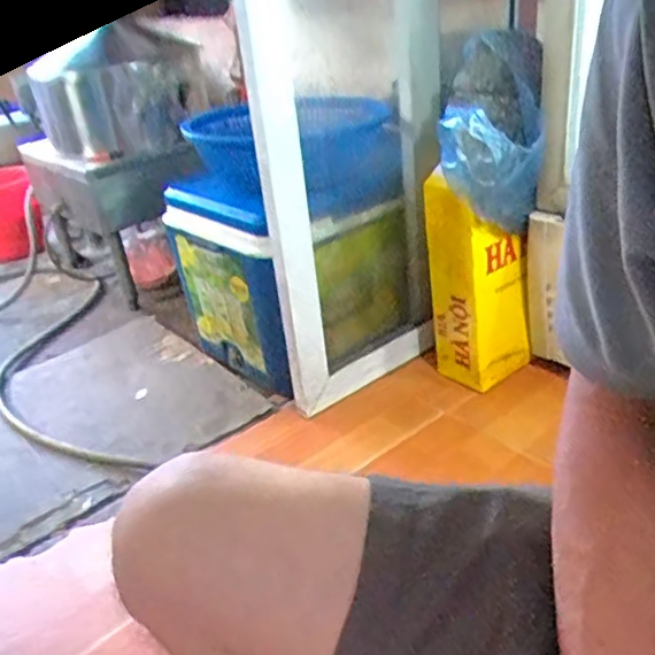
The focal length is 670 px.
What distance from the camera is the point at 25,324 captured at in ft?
5.614

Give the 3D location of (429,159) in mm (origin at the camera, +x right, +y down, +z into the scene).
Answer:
(191, -317, 1259)

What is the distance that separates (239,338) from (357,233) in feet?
0.986

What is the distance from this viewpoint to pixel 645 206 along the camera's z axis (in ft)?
0.900

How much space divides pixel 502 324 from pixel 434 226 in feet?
0.753

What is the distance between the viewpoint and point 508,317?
4.017 feet

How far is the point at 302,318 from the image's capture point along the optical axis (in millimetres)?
1157

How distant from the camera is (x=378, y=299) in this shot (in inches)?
51.83

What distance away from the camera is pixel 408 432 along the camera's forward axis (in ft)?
3.863

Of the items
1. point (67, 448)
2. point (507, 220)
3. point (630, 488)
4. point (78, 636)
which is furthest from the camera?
point (67, 448)

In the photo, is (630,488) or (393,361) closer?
(630,488)

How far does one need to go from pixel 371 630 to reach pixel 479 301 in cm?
83.6

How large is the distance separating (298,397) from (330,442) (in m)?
0.121

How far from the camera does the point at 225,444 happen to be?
1.212 m

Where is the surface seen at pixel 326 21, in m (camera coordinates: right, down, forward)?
(-0.001, -0.514, 1.124)

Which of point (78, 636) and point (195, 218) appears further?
point (195, 218)

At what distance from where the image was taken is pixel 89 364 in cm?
156.8

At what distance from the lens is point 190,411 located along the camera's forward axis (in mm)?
1277

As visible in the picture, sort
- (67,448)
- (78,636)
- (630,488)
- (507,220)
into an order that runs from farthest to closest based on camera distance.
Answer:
(67,448), (507,220), (78,636), (630,488)

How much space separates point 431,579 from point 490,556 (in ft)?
0.125

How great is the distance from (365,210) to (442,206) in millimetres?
188

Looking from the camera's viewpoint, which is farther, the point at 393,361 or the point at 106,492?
the point at 393,361

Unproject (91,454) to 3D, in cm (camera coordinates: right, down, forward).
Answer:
(-43.1, 23.2, 122.2)
